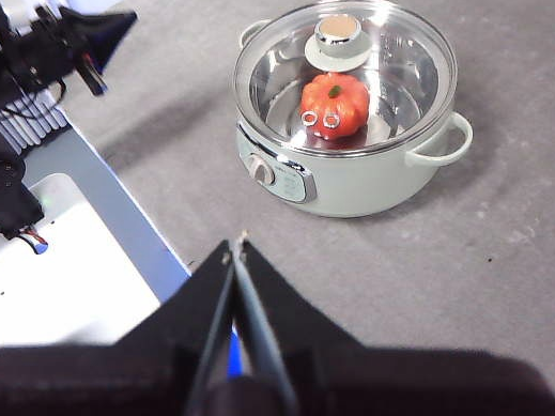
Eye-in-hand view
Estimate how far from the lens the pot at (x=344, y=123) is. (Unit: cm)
Around 54.9 cm.

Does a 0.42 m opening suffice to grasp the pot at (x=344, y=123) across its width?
yes

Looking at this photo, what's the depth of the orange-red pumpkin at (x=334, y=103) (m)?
0.547 m from the camera.

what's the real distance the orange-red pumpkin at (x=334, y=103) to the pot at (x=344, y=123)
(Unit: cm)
Approximately 2.6 cm.

